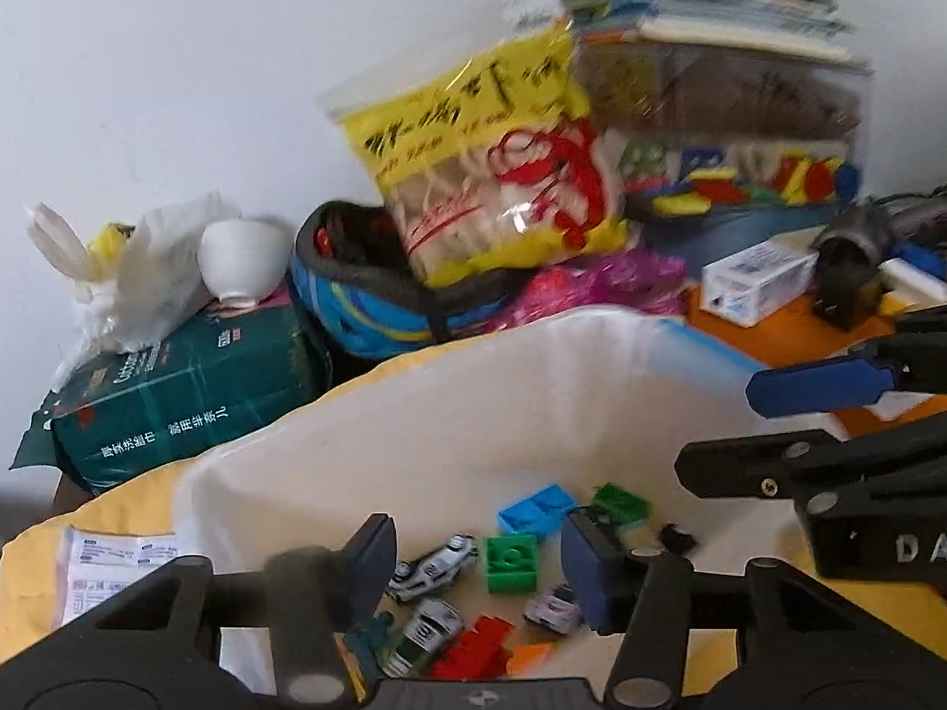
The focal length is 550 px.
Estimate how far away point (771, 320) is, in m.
0.369
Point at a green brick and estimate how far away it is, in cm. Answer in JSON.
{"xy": [512, 563], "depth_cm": 31.0}
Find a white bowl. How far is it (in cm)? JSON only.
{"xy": [240, 258], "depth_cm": 45.1}
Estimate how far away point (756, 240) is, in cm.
44.1
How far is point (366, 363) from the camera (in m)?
0.499
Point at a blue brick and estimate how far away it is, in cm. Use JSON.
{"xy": [538, 507], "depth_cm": 34.0}
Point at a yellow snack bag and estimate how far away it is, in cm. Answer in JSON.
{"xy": [501, 166], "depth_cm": 44.6}
